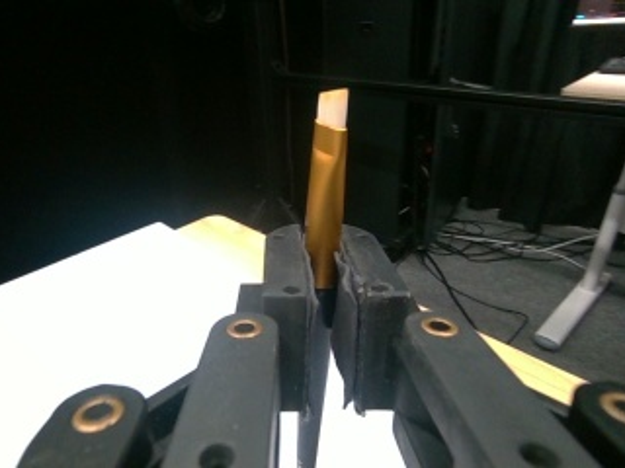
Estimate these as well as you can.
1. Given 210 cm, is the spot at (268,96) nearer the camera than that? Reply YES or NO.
YES.
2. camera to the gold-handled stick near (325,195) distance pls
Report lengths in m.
0.095 m.
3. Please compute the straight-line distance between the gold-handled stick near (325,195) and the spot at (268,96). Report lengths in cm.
141.2 cm.
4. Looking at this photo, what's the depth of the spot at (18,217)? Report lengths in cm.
101.1 cm.
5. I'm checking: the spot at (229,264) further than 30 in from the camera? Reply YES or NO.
NO.
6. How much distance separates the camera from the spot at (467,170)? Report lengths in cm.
196.7 cm.
